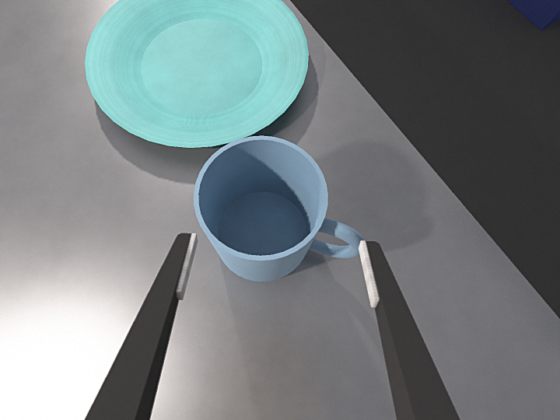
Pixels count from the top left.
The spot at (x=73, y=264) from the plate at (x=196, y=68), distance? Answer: 22.6 centimeters
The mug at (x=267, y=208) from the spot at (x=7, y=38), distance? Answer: 34.3 centimeters
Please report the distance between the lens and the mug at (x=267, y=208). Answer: 30.6 centimeters
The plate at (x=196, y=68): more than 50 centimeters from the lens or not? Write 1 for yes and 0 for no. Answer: 0
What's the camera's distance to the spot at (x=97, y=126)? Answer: 33.2 centimeters
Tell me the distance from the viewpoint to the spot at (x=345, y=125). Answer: 34.3 centimeters
